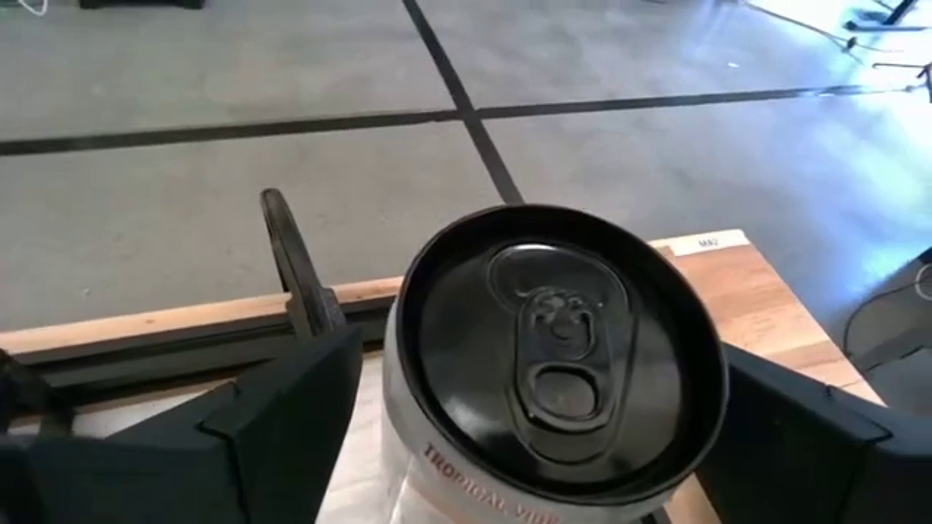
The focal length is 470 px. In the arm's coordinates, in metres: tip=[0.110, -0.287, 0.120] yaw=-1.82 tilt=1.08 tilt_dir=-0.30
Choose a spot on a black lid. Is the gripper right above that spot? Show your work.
Black lid: pixel (564, 364)
Where the gripper would land: (518, 344)
Error right in the image ≈ 0.001 m
Error up in the image ≈ -0.020 m
Image right, in the arm's axes = (cos(yaw), sin(yaw)) = (cos(-1.82), sin(-1.82)) = (-0.247, -0.969)
Image up, in the arm's axes = (-sin(yaw), cos(yaw)) = (0.969, -0.247)
Move = error right · image right + error up · image up = 0.001 · (-0.247, -0.969) + (-0.020) · (0.969, -0.247) = (-0.020, 0.004) m
Target = tip + move = (0.110, -0.287) + (-0.020, 0.004) = (0.090, -0.283) m
Distance to move = √((-0.020)² + 0.004²) = 0.02040 m
Lined up (within 0.02 m)? 0.02040 ≥ 0.02, so no
